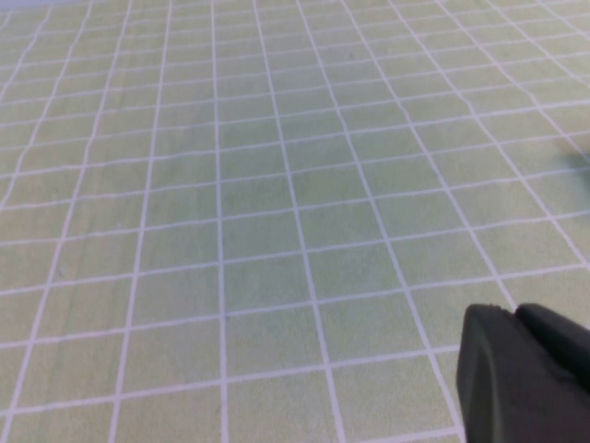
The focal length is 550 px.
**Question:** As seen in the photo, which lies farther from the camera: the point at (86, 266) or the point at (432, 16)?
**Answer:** the point at (432, 16)

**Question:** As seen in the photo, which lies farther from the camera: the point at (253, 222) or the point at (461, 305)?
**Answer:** the point at (253, 222)

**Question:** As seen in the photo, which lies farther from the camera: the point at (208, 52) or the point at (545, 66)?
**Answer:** the point at (208, 52)

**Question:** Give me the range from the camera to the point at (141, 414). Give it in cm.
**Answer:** 25.6 centimeters

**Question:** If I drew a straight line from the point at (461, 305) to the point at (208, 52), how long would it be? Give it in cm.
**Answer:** 39.4 centimeters

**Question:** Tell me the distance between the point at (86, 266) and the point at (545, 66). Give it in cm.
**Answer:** 40.1 centimeters

